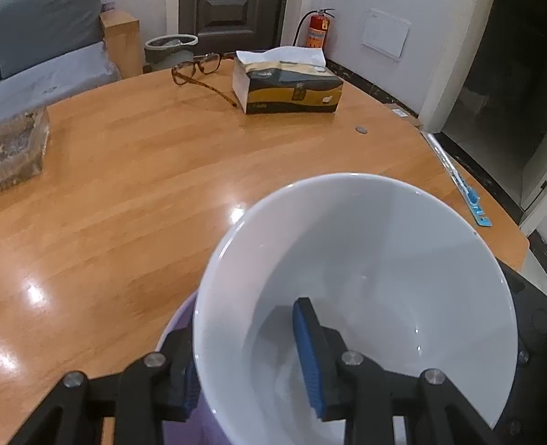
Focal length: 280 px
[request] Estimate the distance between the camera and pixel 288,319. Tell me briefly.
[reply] 13cm or so.
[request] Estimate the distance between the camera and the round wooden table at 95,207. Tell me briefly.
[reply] 25cm or so.
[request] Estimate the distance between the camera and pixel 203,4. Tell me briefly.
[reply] 145cm or so.
